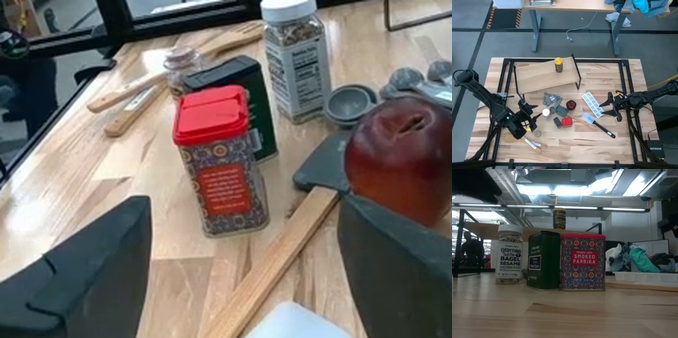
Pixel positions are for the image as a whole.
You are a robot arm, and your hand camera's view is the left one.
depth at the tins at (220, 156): 30cm
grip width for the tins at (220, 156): 4cm
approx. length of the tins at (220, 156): 10cm
